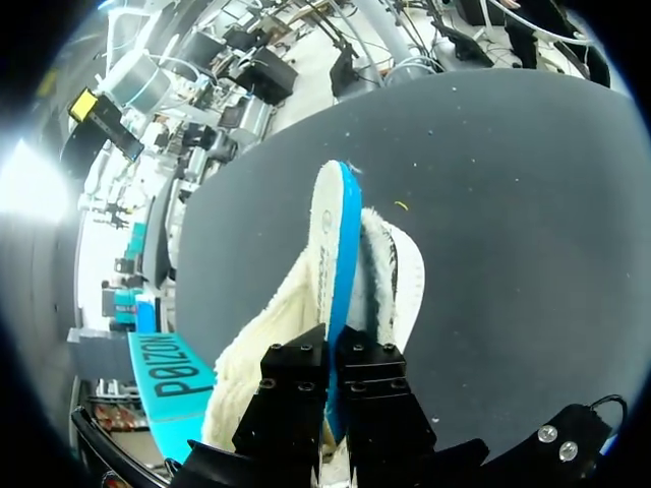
Between the spot at [424, 187] and the spot at [281, 109], the one lying at greater depth is the spot at [281, 109].
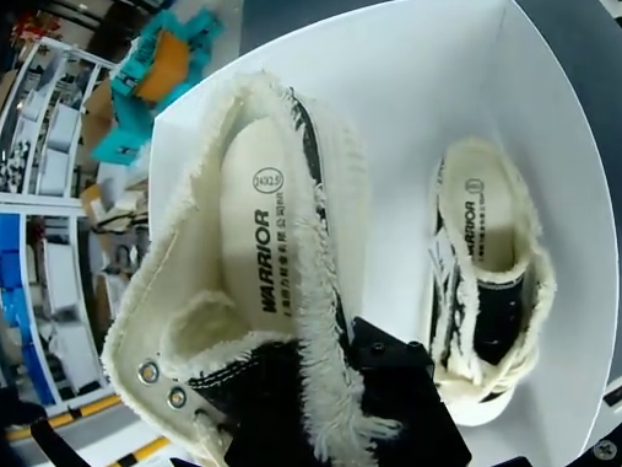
Between the spot at [350, 116] and the spot at [303, 36], the one lying at greater depth is the spot at [350, 116].
